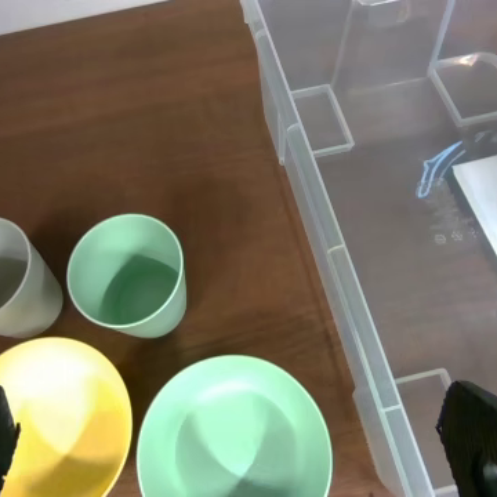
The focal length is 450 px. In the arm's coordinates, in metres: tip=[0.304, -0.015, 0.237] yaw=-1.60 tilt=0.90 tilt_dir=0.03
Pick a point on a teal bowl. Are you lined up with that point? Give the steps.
Teal bowl: pixel (235, 442)
Going straight down, the gripper lands at: (253, 443)
Error right in the picture ≈ -0.012 m
Error up in the picture ≈ 0.001 m
Picture right, in the arm's axes = (cos(yaw), sin(yaw)) = (cos(-1.60), sin(-1.60)) = (-0.029, -1.000)
Picture up, in the arm's axes = (-sin(yaw), cos(yaw)) = (1.000, -0.029)
Move = error right * picture right + error up * picture up = -0.012 * (-0.029, -1.000) + 0.001 * (1.000, -0.029) = (0.001, 0.012) m
New position = tip + move = (0.304, -0.015) + (0.001, 0.012) = (0.305, -0.003) m
Distance to move = sqrt(0.001^2 + 0.012^2) = 0.012 m
Lined up (within 0.02 m)? 0.012 < 0.02, so yes
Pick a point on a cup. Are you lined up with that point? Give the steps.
Cup: pixel (127, 290)
Going straight down, the gripper lands at: (253, 443)
Error right in the picture ≈ -0.100 m
Error up in the picture ≈ 0.114 m
Picture right, in the arm's axes = (cos(yaw), sin(yaw)) = (cos(-1.60), sin(-1.60)) = (-0.029, -1.000)
Picture up, in the arm's axes = (-sin(yaw), cos(yaw)) = (1.000, -0.029)
Move = error right * picture right + error up * picture up = -0.100 * (-0.029, -1.000) + 0.114 * (1.000, -0.029) = (0.117, 0.097) m
New position = tip + move = (0.304, -0.015) + (0.117, 0.097) = (0.421, 0.082) m
Distance to move = sqrt(0.117^2 + 0.097^2) = 0.152 m
Lined up (within 0.02 m)? 0.152 >= 0.02, so no
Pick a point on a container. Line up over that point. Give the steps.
Container: pixel (438, 98)
Going straight down, the gripper lands at: (253, 443)
Error right in the picture ≈ 0.183 m
Error up in the picture ≈ 0.305 m
Picture right, in the arm's axes = (cos(yaw), sin(yaw)) = (cos(-1.60), sin(-1.60)) = (-0.029, -1.000)
Picture up, in the arm's axes = (-sin(yaw), cos(yaw)) = (1.000, -0.029)
Move = error right * picture right + error up * picture up = 0.183 * (-0.029, -1.000) + 0.305 * (1.000, -0.029) = (0.300, -0.192) m
New position = tip + move = (0.304, -0.015) + (0.300, -0.192) = (0.604, -0.207) m
Distance to move = sqrt(0.300^2 + (-0.192)^2) = 0.356 m
Lined up before moving (within 0.02 m)? 0.356 >= 0.02, so no
